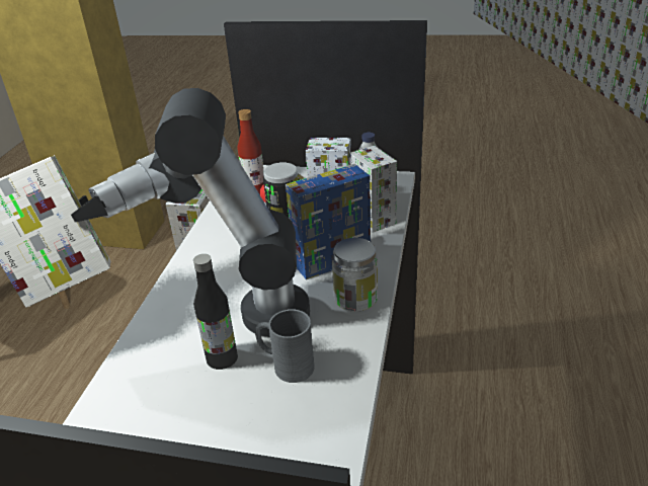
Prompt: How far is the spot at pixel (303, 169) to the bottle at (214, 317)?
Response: 775 millimeters

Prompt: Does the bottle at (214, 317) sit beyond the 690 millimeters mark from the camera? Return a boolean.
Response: true

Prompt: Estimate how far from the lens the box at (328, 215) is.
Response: 1297 millimeters

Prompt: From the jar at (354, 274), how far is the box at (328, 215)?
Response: 157 millimeters

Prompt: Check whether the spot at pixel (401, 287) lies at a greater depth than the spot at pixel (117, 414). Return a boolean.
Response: true

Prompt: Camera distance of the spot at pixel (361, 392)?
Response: 1094 millimeters

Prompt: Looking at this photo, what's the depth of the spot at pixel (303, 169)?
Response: 1769 millimeters

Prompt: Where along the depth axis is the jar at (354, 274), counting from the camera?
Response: 1206 millimeters

